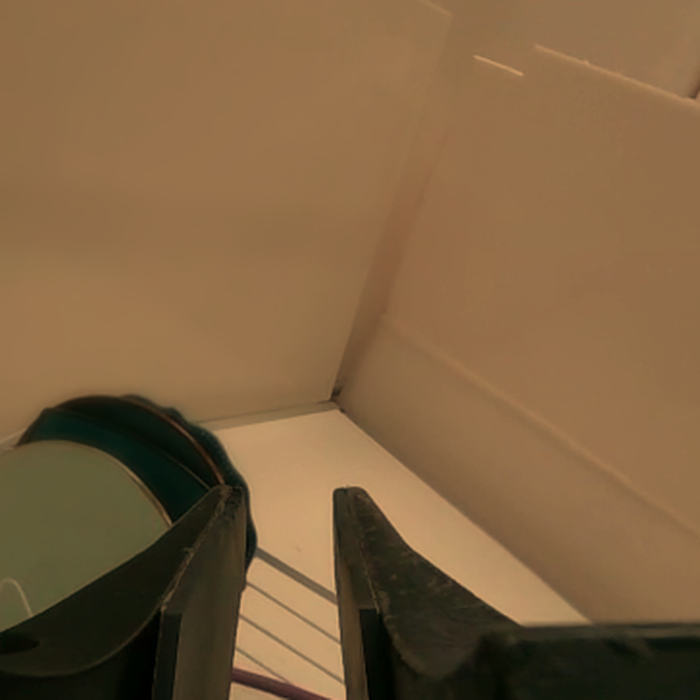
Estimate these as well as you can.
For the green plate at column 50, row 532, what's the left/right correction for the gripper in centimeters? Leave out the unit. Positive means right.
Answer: -17.8
